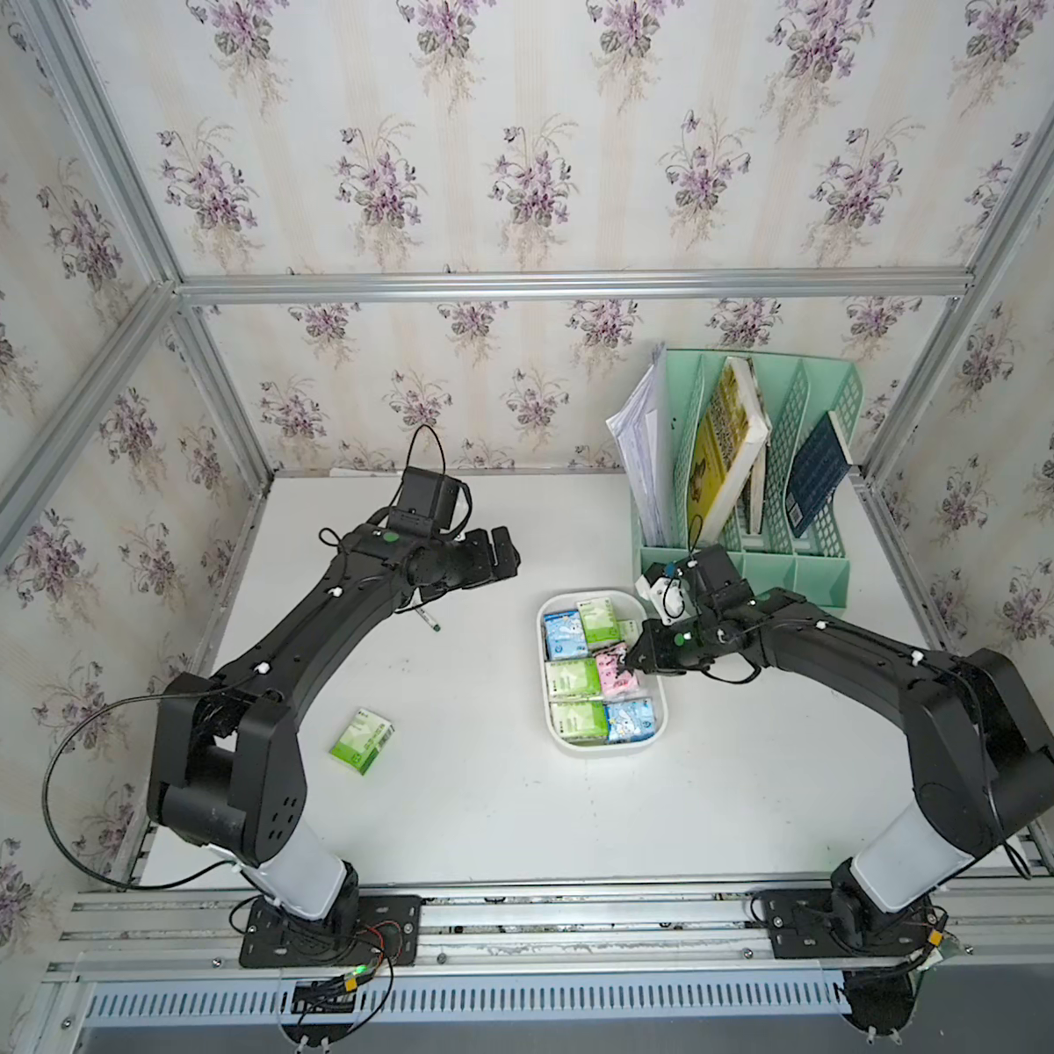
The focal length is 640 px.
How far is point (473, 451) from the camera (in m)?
1.23
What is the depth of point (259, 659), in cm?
48.8
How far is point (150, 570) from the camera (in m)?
0.94
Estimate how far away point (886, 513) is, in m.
1.23
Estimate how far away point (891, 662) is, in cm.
52.5
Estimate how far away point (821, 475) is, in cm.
105.8
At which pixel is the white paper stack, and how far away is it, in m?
(640, 424), 0.893 m
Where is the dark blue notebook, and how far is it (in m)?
(825, 460), 1.054 m
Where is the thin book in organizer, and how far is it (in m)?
(759, 476), 1.028 m
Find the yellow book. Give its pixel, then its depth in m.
(740, 423), 0.930 m
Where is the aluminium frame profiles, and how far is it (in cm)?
(119, 366), 81.0 cm
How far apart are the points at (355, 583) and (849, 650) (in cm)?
44.1
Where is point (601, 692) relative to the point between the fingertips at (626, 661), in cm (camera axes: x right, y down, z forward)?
-3.6, 4.1, -0.7
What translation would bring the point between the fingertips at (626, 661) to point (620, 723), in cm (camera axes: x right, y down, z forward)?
-1.0, 8.1, -1.6
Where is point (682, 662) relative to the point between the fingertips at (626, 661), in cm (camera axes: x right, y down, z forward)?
5.7, -1.9, -9.8
